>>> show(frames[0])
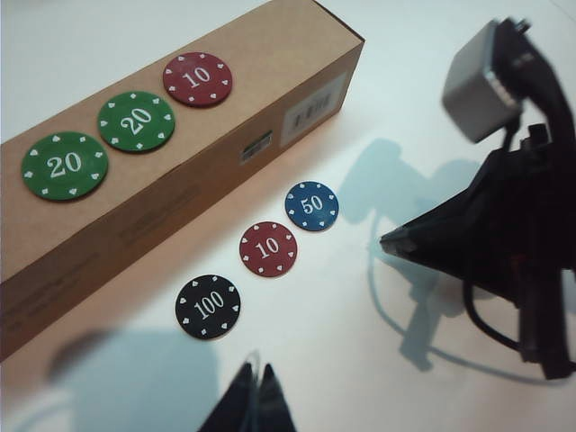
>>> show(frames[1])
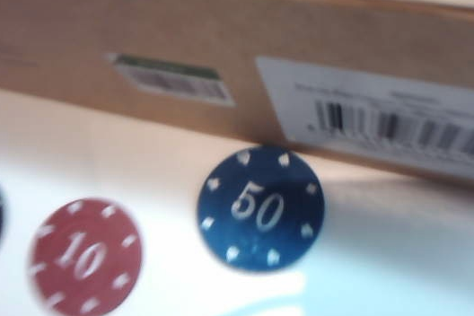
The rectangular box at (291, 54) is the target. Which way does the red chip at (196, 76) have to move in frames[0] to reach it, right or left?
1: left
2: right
2
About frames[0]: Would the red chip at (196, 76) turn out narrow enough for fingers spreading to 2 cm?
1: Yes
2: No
2
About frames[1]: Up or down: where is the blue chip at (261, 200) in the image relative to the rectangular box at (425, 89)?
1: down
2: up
1
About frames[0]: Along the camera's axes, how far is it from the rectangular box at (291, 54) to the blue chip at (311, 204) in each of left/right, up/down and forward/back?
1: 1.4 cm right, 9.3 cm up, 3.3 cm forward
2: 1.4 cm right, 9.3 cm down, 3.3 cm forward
2
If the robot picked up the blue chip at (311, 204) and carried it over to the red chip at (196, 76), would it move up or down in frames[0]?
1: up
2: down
1
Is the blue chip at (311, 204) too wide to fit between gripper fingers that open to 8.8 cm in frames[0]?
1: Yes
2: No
2
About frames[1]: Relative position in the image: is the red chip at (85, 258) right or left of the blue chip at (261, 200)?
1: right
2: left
2
